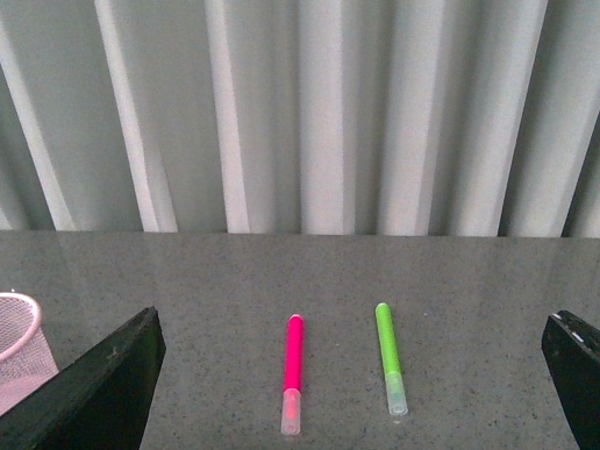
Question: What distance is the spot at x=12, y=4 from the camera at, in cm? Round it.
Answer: The spot at x=12, y=4 sits about 51cm away.

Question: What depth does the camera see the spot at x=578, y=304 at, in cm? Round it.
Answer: Depth: 52cm.

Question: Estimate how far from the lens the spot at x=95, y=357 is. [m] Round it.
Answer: The camera is 0.08m from the spot at x=95, y=357.

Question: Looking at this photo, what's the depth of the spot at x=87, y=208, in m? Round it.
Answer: Around 0.68m.

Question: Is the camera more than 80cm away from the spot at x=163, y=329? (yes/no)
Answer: No.

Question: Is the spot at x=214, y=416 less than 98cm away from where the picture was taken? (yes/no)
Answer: Yes.

